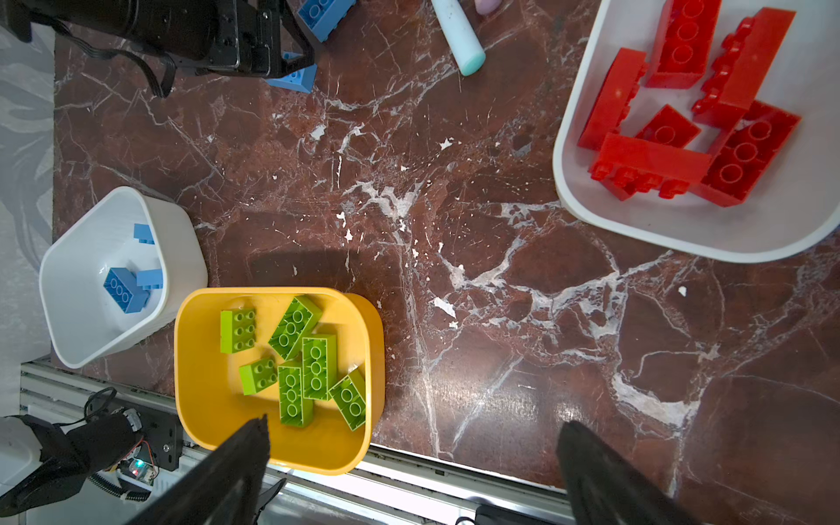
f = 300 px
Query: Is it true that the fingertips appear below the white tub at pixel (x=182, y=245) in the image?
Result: yes
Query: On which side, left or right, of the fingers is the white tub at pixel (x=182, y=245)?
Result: left
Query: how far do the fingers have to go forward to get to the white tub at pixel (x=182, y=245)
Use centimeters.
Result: 28.8
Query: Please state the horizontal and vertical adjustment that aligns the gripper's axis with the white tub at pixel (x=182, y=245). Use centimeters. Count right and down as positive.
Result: -28.4, 6.2
